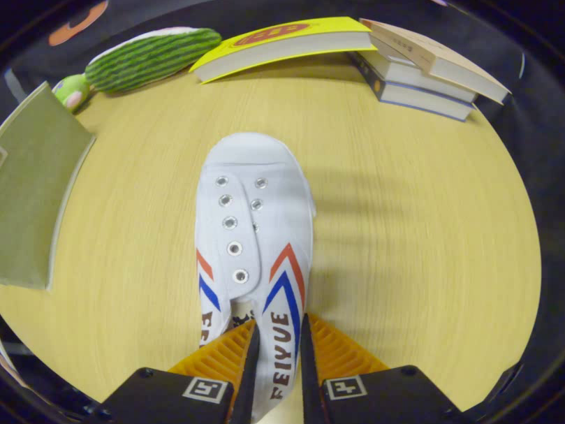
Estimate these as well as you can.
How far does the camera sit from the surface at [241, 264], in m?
Its depth is about 0.139 m.
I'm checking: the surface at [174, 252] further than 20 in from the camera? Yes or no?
no
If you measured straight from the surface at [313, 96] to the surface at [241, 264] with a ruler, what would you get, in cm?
About 23.9 cm.
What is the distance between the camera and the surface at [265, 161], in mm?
That's 172 mm.
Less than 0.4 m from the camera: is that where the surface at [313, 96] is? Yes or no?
yes
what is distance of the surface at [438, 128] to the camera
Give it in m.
Somewhere near 0.224 m.
